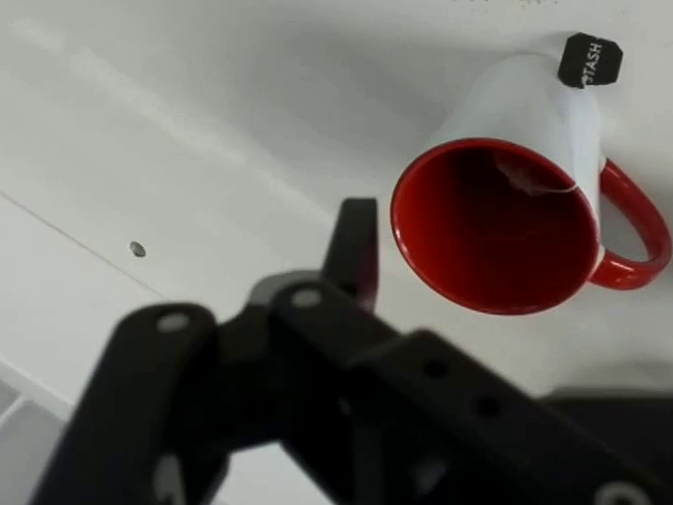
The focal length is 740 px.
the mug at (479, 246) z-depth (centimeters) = 34.6
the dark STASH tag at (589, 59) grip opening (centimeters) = 3.0
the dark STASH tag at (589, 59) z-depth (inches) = 14.4
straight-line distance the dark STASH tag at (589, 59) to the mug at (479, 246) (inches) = 4.2
